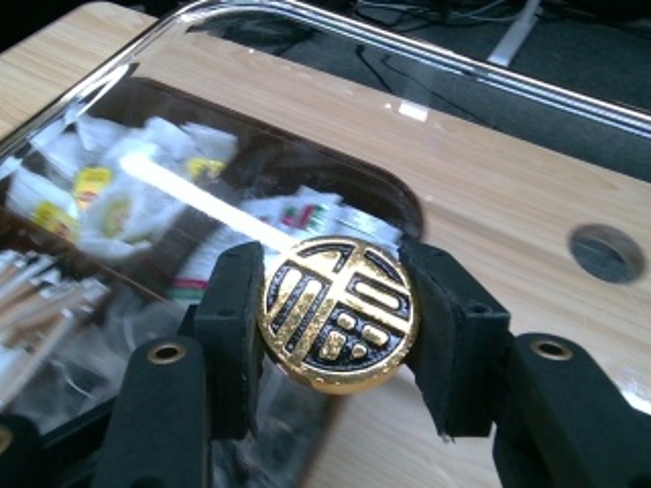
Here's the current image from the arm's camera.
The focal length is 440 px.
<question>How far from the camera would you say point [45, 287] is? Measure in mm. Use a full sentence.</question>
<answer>The camera sees point [45, 287] at a depth of 222 mm.</answer>
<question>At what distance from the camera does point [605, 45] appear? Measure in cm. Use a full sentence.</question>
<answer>From where the picture was taken, point [605, 45] is about 169.6 cm away.</answer>
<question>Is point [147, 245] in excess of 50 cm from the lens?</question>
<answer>No</answer>
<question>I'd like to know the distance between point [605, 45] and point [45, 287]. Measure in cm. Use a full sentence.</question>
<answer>The direct distance between point [605, 45] and point [45, 287] works out to 202.8 cm.</answer>
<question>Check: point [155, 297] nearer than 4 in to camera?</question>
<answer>No</answer>
